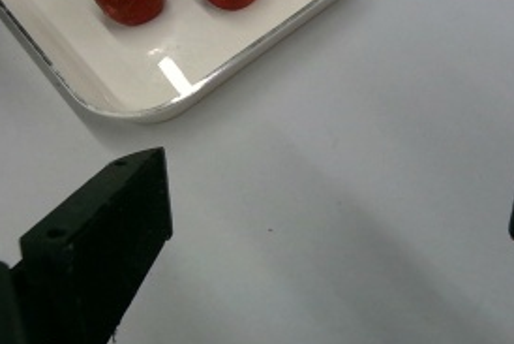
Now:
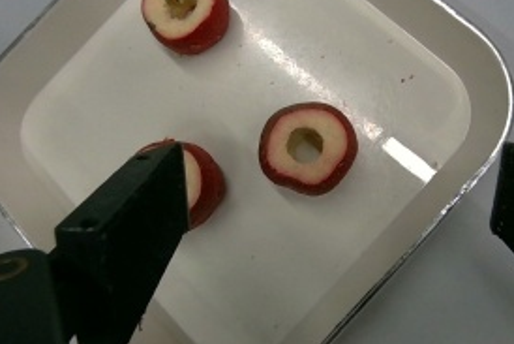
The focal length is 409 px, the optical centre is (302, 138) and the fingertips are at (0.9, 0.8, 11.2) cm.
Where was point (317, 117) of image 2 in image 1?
out of view
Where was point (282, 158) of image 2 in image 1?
out of view
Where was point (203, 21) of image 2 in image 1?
out of view
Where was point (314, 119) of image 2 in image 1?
out of view
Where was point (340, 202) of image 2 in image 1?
[248, 17]
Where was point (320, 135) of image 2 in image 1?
out of view
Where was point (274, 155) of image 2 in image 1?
out of view
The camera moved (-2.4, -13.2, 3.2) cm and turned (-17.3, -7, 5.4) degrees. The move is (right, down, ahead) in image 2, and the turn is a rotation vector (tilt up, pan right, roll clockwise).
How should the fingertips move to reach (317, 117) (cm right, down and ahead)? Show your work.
Match in image 1: out of view, so can't triangulate
Depth: about 12.4 cm
Right of the camera = (x - centre x) * depth / focal length = (317 - 302) * 12.4 / 409 = 0.5 cm
Down from the camera = (y - centre y) * depth / focal length = (117 - 138) * 12.4 / 409 = -0.6 cm
From the fingertips = (right, down, depth) - fingertips = (0.5, -0.6, 12.4) - (0.9, 0.8, 11.2) = (-0.4, -1.4, 1.2) cm
Between the fingers? no
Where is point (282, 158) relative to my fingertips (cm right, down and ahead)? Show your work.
Match in image 1: out of view, so can't triangulate
Depth: about 12.3 cm
Right of the camera = (x - centre x) * depth / focal length = (282 - 302) * 12.3 / 409 = -0.6 cm
Down from the camera = (y - centre y) * depth / focal length = (158 - 138) * 12.3 / 409 = 0.6 cm
From the fingertips = (right, down, depth) - fingertips = (-0.6, 0.6, 12.3) - (0.9, 0.8, 11.2) = (-1.5, -0.2, 1.1) cm
Between the fingers? maybe
